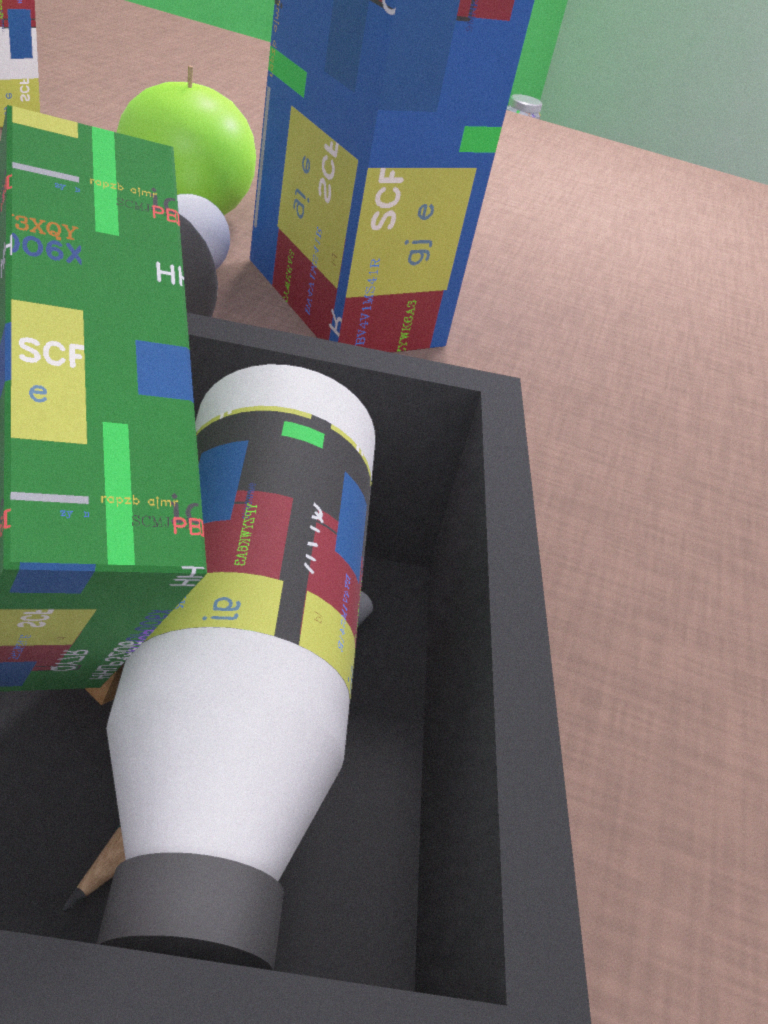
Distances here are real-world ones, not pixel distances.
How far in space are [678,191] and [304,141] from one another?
1.411 ft

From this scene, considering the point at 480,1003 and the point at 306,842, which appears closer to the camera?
the point at 480,1003

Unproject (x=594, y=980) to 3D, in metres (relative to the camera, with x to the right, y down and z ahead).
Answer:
(0.050, 0.112, 0.217)

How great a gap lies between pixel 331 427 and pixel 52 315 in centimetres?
8.0

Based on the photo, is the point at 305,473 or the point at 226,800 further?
the point at 305,473

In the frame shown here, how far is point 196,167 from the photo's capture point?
0.464 meters

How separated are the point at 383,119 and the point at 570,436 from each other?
155mm

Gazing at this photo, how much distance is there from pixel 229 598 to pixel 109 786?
0.277 feet

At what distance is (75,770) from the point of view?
22.9 cm

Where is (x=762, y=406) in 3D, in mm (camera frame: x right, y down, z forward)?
(194, -54, 465)

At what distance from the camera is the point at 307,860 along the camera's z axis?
22.2cm

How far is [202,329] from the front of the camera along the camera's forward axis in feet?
0.877

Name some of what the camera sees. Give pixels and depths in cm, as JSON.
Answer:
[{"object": "bottle", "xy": [244, 673], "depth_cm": 16.4}]

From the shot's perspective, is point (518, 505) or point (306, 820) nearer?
point (306, 820)

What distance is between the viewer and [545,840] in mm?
155

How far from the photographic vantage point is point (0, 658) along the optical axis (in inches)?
6.58

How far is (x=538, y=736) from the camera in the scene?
173 millimetres

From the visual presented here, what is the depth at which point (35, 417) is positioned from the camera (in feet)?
0.447
